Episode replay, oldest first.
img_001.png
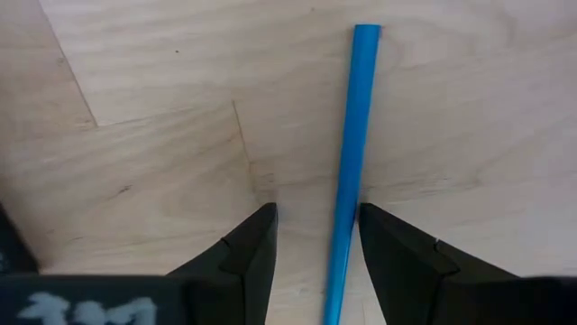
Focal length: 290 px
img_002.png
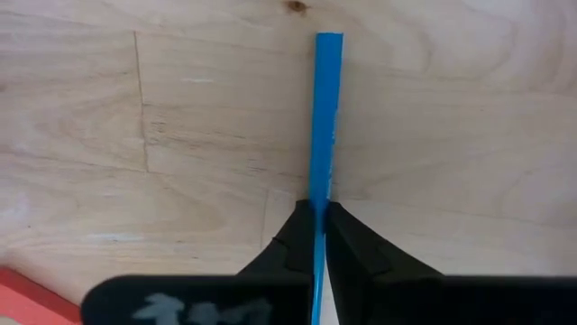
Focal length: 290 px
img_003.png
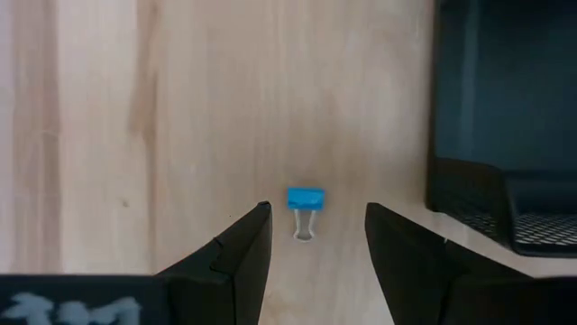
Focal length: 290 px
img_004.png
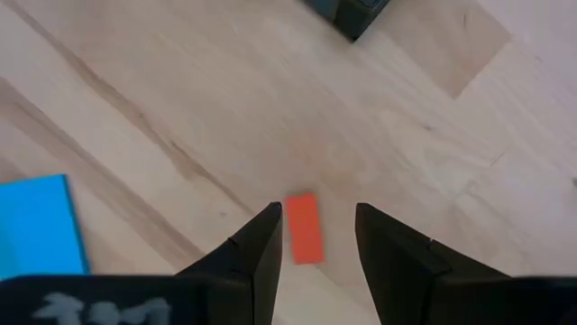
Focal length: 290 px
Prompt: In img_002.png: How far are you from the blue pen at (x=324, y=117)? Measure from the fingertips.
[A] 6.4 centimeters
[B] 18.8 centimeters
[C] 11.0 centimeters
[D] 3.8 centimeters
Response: [D] 3.8 centimeters

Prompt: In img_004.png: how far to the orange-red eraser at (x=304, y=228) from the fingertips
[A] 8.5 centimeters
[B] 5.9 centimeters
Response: [A] 8.5 centimeters

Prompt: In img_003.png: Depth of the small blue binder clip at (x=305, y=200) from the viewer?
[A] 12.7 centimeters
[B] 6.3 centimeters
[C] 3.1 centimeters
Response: [A] 12.7 centimeters

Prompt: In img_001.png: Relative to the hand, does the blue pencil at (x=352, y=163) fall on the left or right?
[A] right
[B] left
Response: [A] right

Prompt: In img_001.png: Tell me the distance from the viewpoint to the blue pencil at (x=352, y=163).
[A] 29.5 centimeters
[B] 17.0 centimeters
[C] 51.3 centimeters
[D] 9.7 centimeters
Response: [D] 9.7 centimeters

